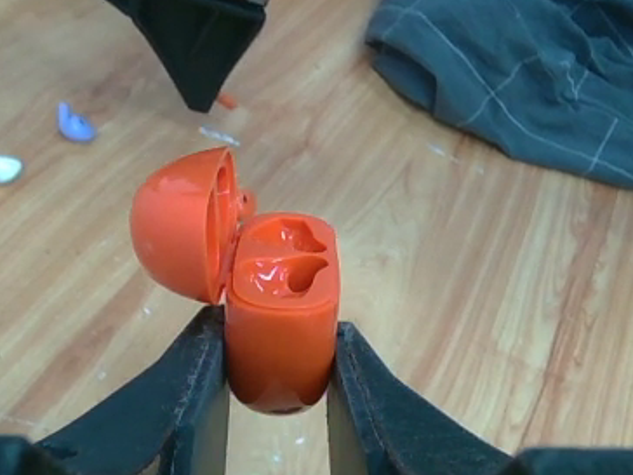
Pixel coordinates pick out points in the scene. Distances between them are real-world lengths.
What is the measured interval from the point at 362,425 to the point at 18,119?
14.13 inches

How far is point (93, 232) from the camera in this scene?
1.136ft

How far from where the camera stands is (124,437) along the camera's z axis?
7.9 cm

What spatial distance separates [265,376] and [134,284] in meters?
0.23

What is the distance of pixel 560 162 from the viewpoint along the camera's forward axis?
1.530ft

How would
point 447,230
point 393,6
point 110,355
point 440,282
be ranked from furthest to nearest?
point 393,6
point 447,230
point 440,282
point 110,355

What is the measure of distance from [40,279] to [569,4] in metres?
0.42

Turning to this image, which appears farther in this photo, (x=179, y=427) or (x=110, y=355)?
(x=110, y=355)

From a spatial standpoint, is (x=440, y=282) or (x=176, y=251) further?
(x=440, y=282)

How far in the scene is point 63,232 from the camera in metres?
0.34

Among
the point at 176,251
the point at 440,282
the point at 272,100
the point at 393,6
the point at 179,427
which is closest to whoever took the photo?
the point at 179,427

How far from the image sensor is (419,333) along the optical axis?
35.6 cm

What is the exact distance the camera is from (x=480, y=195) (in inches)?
17.15

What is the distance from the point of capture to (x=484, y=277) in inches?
15.43

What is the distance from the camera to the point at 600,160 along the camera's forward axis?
467mm

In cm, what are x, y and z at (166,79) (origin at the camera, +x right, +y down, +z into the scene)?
(-9.7, -10.2, 43.6)

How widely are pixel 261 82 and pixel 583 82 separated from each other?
0.23 m

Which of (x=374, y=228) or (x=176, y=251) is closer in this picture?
(x=176, y=251)

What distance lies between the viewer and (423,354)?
0.35 metres

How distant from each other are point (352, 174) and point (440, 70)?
0.10 m

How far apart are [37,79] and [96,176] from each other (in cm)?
8.8

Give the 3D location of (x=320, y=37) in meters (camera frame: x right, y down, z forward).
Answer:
(0.003, -0.148, 0.507)

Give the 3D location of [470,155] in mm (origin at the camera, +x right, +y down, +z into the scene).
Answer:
(102, -54, 459)
